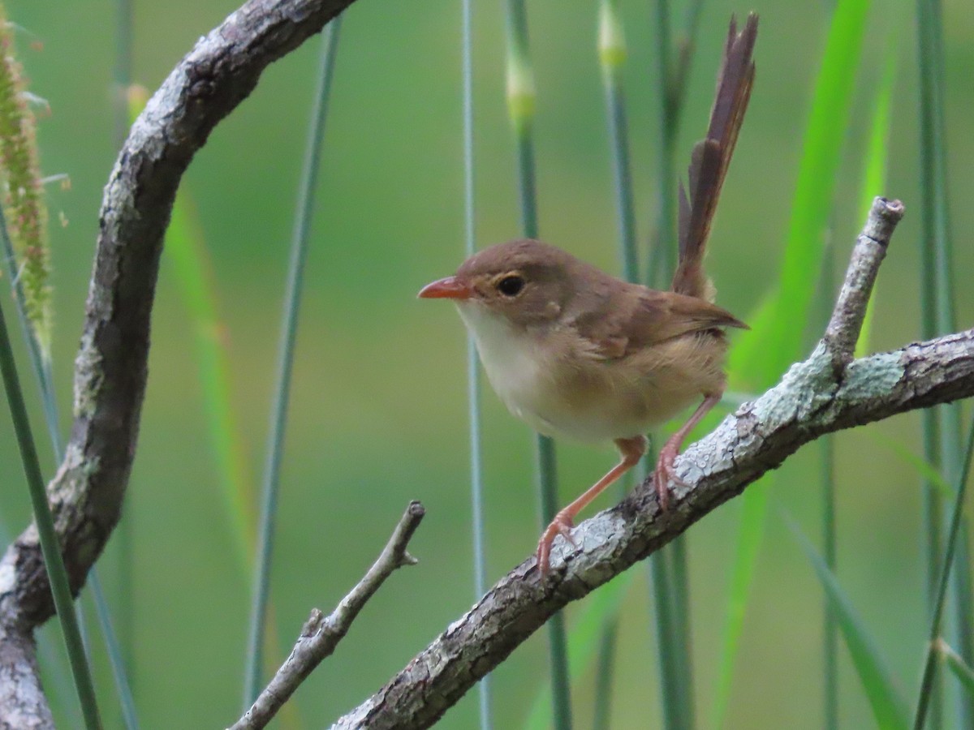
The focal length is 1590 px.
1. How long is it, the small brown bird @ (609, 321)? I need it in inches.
Around 4.6 in
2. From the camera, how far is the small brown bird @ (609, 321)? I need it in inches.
Around 12.3 in
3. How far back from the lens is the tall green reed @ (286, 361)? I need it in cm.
Around 32.3 cm
